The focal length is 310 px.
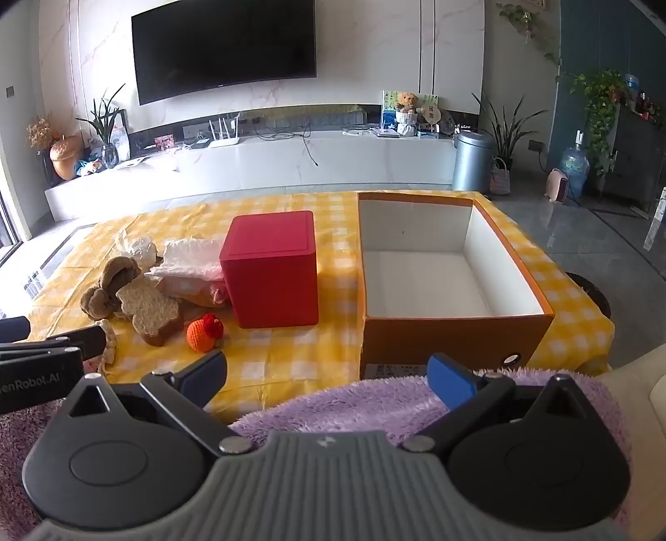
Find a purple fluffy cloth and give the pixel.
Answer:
(366, 404)

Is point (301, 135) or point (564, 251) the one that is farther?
point (301, 135)

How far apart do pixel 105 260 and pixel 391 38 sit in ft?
6.625

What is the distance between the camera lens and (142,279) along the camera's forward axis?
0.433 meters

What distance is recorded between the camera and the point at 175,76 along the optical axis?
1.505 meters

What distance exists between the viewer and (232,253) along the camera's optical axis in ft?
1.203

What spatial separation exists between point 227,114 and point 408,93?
1215 millimetres

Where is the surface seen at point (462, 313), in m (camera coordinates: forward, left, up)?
(0.442, -0.201, -0.048)

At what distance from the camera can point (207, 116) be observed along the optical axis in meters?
1.804

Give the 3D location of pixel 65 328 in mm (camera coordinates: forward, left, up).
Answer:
(415, 483, -86)

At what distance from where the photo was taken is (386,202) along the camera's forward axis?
510mm

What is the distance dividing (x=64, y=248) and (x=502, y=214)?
2.325 m

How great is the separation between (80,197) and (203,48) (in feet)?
4.631

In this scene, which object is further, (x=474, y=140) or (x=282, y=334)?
(x=474, y=140)

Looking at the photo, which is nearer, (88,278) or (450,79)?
(88,278)

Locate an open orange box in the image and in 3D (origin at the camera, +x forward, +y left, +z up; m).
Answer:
(450, 333), at (0.285, -0.117, -0.051)

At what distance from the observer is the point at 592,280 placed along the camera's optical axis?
1154 mm

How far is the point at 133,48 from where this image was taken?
130.2 centimetres

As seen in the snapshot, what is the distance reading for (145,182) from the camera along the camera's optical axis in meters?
1.773
